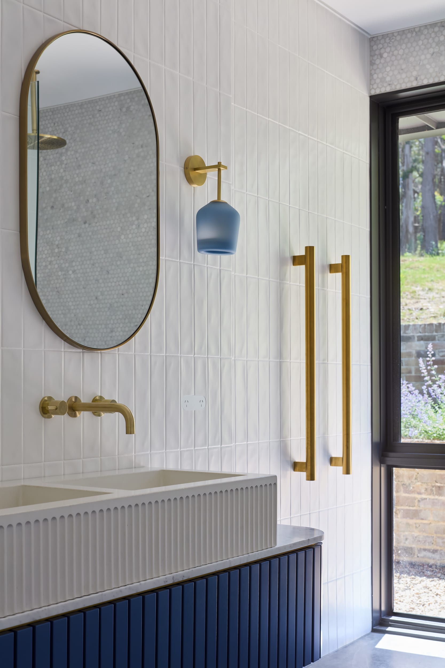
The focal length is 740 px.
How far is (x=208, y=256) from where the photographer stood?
2205 mm

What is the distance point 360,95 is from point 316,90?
1.37 ft

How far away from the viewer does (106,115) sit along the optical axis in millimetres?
1880

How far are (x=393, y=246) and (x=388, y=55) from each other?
0.84 metres

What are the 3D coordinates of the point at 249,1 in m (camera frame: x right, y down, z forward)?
(0.09, -1.13, 2.51)

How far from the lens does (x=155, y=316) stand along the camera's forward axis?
2002 millimetres

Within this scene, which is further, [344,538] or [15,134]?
[344,538]

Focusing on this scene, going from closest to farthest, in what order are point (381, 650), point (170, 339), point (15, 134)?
point (15, 134) → point (170, 339) → point (381, 650)

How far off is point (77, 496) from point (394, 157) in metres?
2.48

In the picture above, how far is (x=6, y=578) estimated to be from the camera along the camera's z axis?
43.6 inches

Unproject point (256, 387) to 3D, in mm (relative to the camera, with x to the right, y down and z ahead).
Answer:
(115, 178, 2463)

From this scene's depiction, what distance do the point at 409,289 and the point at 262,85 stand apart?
4.00ft

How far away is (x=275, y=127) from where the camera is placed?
2.63 meters

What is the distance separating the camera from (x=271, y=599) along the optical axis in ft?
5.39

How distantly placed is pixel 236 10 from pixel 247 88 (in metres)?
0.25

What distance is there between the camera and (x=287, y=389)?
2643 millimetres

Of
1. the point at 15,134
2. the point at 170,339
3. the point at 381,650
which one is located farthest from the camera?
the point at 381,650

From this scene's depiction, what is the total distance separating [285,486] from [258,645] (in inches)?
40.0

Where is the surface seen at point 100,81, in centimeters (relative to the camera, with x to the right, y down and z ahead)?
(-31, -63, 185)

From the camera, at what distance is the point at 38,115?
65.7 inches

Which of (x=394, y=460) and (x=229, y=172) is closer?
(x=229, y=172)

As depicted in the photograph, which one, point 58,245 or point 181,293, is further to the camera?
point 181,293

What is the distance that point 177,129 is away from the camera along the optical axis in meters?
2.10
